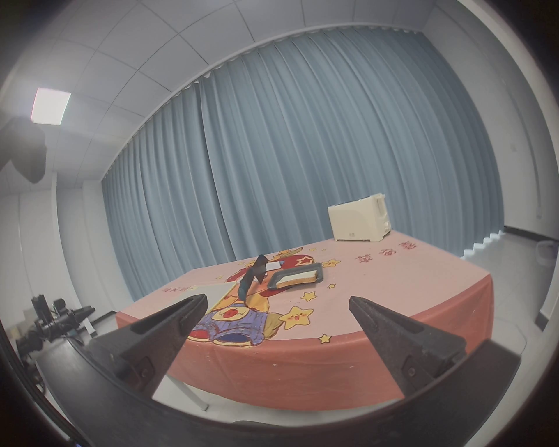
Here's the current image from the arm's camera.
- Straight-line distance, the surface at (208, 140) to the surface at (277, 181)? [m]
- About 0.82 m, straight-line.
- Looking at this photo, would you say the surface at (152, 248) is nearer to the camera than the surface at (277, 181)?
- No
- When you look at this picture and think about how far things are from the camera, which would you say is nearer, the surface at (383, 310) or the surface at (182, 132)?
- Looks like the surface at (383, 310).
